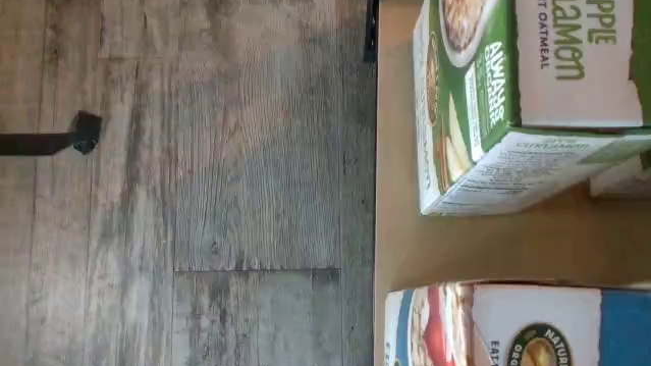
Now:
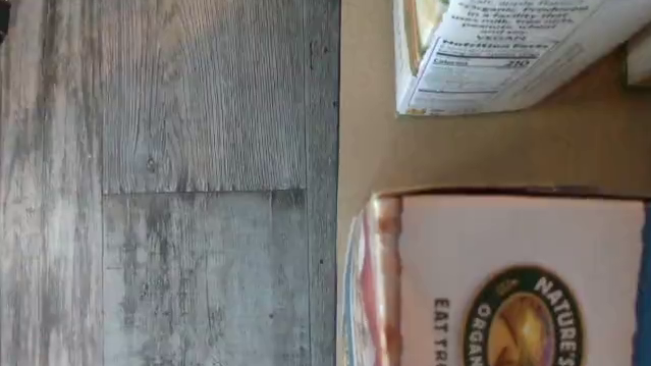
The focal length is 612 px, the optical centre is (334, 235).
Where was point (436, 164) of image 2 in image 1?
[451, 252]
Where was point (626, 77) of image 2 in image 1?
[589, 192]
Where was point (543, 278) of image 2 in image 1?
[549, 330]
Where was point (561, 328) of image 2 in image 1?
[560, 357]
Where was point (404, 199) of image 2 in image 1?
[475, 286]
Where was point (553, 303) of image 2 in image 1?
[555, 343]
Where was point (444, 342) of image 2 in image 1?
[496, 365]
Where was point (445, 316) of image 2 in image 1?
[497, 351]
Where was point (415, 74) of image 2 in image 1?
[442, 194]
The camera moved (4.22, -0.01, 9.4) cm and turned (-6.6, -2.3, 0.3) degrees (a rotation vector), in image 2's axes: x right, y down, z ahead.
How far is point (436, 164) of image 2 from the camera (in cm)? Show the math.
Match in image 1: (451, 252)
Lens distortion: small
Corrected for the turn = (451, 252) rotated by (6.6, 2.3, -0.3) degrees = (477, 181)
Shift in x = 477 − 436 = 41 px
Pixels from centre = 477 − 334 = 143 px
Depth = (focal length × move right − pixels from centre × move ahead) / shift = (612 × 4.22 − 143 × 9.4) / 41 = (2582.64 − 1344.2) / 41 = 1238.44 / 41 = 30.2 cm
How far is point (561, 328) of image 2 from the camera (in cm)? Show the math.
Match in image 1: (560, 357)
Lens distortion: small
Corrected for the turn = (560, 357) rotated by (6.6, 2.3, -0.3) degrees = (585, 285)
Shift in y = 285 − 328 = -43 px
Pixels from centre = 285 − 235 = 50 px
Depth = (focal length × move down − pixels from centre × move ahead) / shift = (612 × (-0.01) − 50 × 9.4) / (-43) = (-6.12 − 470) / (-43) = -476.12 / (-43) = 11.1 cm
